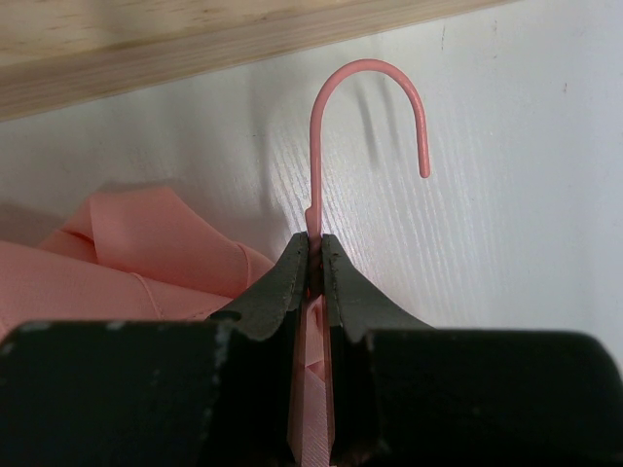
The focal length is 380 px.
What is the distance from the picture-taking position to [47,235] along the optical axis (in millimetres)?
158

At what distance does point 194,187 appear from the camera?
17.0 centimetres

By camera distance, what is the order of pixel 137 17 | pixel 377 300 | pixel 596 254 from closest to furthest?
pixel 377 300 → pixel 137 17 → pixel 596 254

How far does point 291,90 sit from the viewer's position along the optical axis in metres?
0.177

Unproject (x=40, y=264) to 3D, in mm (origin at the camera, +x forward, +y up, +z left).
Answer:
(151, -19, 101)

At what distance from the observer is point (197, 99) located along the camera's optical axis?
167 mm

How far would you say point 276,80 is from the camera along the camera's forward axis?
0.574 ft

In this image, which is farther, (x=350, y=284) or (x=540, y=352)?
(x=350, y=284)

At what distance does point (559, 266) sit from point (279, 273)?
205 mm

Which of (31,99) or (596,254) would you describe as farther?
(596,254)

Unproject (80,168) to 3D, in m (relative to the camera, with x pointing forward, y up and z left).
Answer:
(0.160, 0.018, 0.090)

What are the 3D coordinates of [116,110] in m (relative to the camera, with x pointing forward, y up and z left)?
(0.160, 0.042, 0.075)

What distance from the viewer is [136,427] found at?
1.44 inches

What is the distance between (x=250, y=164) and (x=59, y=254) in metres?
0.086

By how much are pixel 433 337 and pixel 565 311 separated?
10.01 inches

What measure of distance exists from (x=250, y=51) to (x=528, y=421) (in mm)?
154

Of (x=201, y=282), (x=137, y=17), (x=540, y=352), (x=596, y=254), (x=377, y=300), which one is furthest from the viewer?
(x=596, y=254)

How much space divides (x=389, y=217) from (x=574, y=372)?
0.527 feet

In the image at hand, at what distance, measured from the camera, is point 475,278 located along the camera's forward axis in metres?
0.216

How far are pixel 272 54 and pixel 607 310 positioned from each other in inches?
10.42

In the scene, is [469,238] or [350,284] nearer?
[350,284]

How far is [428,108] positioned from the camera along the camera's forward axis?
0.195m

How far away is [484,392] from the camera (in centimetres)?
3.7
